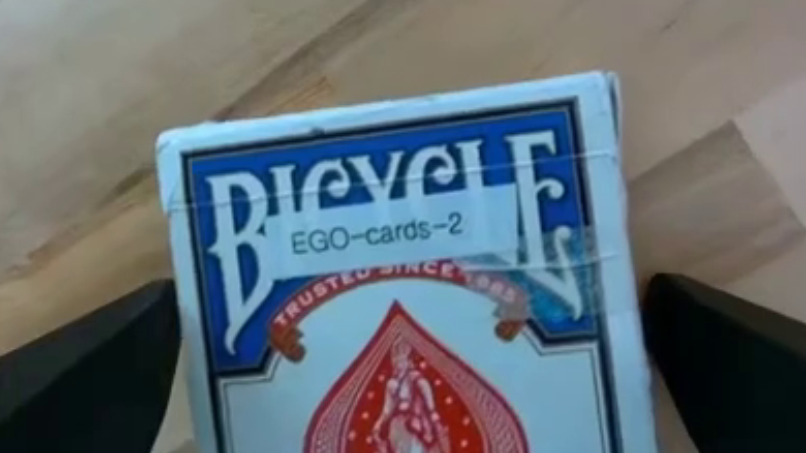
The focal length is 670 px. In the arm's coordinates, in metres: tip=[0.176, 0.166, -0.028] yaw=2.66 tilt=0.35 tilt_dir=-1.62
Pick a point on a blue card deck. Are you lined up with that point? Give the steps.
Blue card deck: at (420, 385)
Where the gripper would land: (425, 305)
Gap right in the image ~ 0.001 m
Gap up in the image ~ -0.008 m
Image right, in the arm's axes = (cos(yaw), sin(yaw)) = (cos(2.66), sin(2.66)) = (-0.886, 0.463)
Image up, in the arm's axes = (-sin(yaw), cos(yaw)) = (-0.463, -0.886)
Move = gap right * image right + gap up * image up = 0.001 * (-0.886, 0.463) + (-0.008) * (-0.463, -0.886) = (0.003, 0.008) m
Target = tip + move = (0.176, 0.166) + (0.003, 0.008) = (0.179, 0.174) m
Length of the move = sqrt(0.003**2 + 0.008**2) = 0.009 m
Lined up (within 0.02 m)? 0.009 < 0.02, so yes
